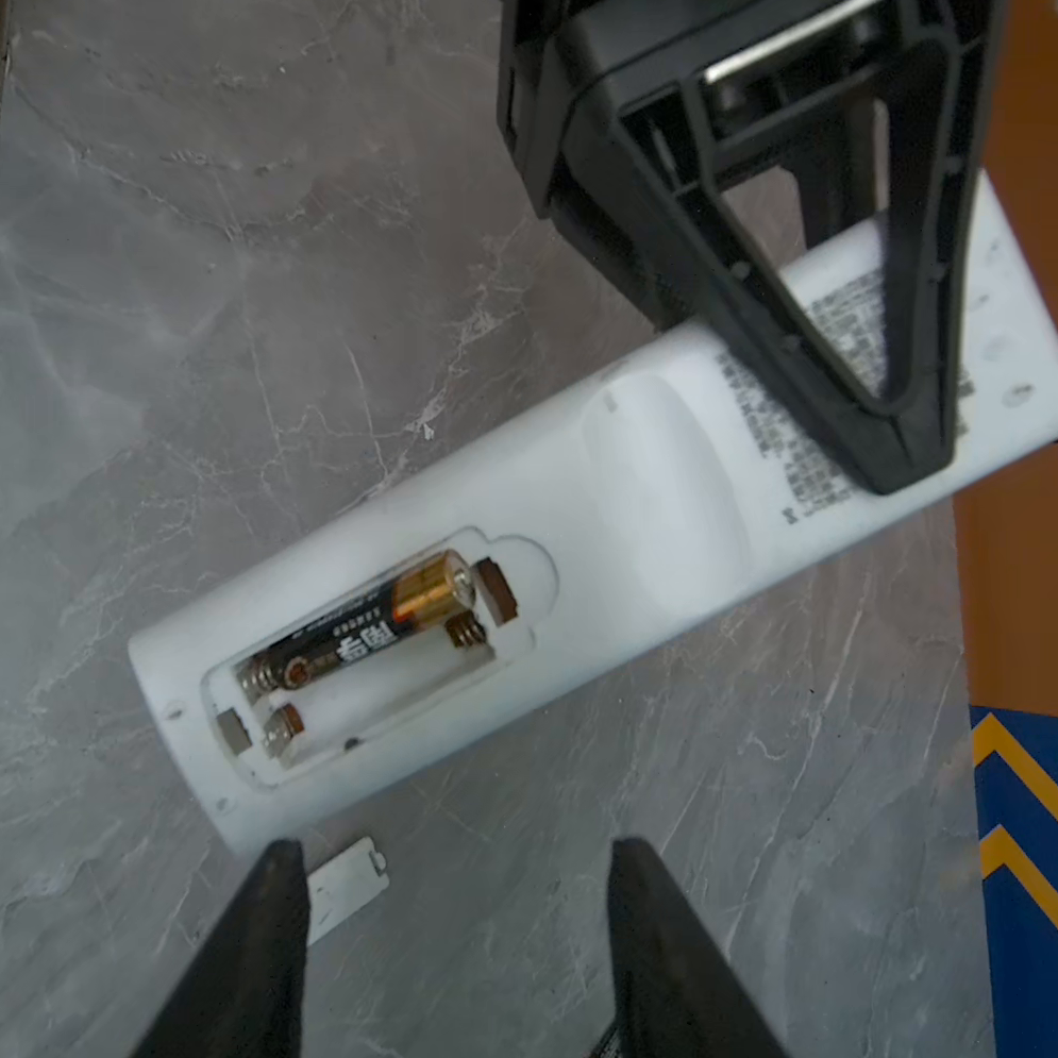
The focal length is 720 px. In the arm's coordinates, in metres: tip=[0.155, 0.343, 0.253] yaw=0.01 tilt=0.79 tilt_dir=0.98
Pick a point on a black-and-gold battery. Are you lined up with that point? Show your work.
Black-and-gold battery: pixel (414, 601)
Going straight down, the gripper lands at: (337, 792)
Offset right in the picture ≈ 0.006 m
Offset up in the picture ≈ 0.033 m
Picture right, in the arm's axes = (cos(yaw), sin(yaw)) = (cos(0.01), sin(0.01)) = (1.000, 0.010)
Picture up, in the arm's axes = (-sin(yaw), cos(yaw)) = (-0.010, 1.000)
Move = offset right * picture right + offset up * picture up = 0.006 * (1.000, 0.010) + 0.033 * (-0.010, 1.000) = (0.006, 0.033) m
Goal = tip + move = (0.155, 0.343) + (0.006, 0.033) = (0.161, 0.376) m
Length of the move = sqrt(0.006^2 + 0.033^2) = 0.034 m
Lined up (within 0.02 m)? 0.034 >= 0.02, so no
